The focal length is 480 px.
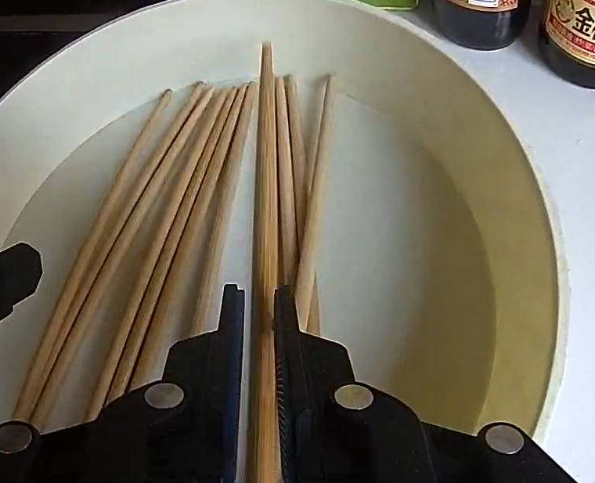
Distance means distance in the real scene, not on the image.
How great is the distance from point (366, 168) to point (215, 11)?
107 millimetres

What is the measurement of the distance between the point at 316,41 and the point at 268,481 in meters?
0.193

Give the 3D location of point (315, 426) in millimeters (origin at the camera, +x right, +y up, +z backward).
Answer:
(4, -33, -80)

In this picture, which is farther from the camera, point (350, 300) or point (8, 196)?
point (8, 196)

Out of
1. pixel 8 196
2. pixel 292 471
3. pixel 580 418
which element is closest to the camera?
pixel 292 471

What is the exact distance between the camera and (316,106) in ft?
0.775

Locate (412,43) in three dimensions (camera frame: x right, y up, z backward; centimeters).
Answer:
(4.8, 7.9, -17.9)

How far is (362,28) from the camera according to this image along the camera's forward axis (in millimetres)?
194

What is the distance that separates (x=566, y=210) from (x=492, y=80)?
91 mm

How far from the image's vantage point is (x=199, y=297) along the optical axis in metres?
0.204

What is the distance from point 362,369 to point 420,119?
0.111 meters

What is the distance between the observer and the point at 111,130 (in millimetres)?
262

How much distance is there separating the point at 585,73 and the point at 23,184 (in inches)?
13.13

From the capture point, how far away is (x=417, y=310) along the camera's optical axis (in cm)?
18.8

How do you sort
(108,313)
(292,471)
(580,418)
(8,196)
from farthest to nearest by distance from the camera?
(8,196), (108,313), (580,418), (292,471)

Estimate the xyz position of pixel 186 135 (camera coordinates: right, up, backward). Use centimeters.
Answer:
(-5.8, 5.5, -24.3)

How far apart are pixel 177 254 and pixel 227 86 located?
0.101 meters

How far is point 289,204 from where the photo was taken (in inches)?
8.32

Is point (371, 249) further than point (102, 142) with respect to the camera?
No

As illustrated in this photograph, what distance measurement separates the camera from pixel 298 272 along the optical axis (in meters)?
0.197

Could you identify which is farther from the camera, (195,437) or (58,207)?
(58,207)

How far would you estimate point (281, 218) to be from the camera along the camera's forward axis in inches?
8.36

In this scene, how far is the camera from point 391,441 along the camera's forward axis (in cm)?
7.2
